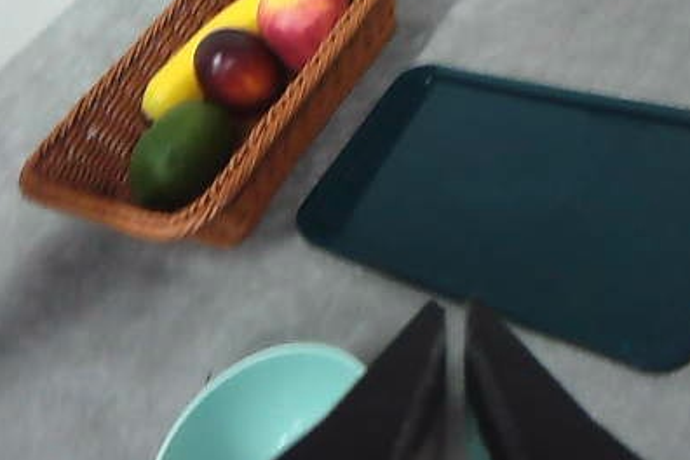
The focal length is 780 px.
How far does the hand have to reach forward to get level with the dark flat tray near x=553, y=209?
30.9 centimeters.
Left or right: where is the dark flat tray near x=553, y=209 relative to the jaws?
Right.
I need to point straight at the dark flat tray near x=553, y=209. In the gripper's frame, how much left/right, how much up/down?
5.9 centimeters to the right, 13.4 centimeters down.
